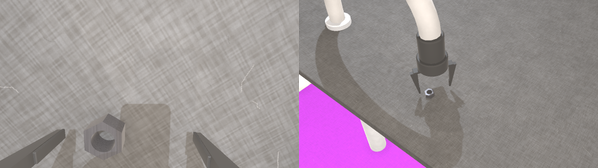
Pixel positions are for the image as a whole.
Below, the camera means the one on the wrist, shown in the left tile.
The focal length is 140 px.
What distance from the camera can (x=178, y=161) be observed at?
0.112 metres

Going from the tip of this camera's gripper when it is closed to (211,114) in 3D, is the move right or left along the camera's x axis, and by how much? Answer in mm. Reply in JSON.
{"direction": "right", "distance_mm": 61}

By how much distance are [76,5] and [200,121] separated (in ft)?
0.391

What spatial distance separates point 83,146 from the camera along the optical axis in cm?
10.9

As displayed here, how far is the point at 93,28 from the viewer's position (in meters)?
0.091

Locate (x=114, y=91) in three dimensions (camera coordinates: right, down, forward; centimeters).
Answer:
(-2.6, 0.6, 10.0)

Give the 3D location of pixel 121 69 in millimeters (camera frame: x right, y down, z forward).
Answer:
(-20, -10, 96)

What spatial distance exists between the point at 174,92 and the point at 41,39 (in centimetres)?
9.9

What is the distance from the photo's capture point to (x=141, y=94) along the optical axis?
100 mm

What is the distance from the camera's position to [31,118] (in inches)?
4.08

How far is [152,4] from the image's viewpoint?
0.088 m

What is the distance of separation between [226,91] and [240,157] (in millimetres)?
59

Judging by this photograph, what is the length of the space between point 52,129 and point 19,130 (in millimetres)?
26

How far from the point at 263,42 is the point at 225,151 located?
87mm

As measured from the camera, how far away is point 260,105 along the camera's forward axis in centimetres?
10.2

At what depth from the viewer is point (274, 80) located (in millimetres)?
98

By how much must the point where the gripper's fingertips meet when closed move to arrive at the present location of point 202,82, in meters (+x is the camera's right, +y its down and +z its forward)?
(0.052, -0.035, 0.007)

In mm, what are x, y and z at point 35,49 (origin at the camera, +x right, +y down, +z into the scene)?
(-78, -24, 93)

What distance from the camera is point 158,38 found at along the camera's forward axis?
92 mm

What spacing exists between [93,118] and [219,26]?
111 millimetres

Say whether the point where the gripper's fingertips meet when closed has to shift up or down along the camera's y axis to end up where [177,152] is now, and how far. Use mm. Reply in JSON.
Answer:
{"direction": "down", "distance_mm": 22}

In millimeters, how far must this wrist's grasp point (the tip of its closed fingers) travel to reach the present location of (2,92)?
98
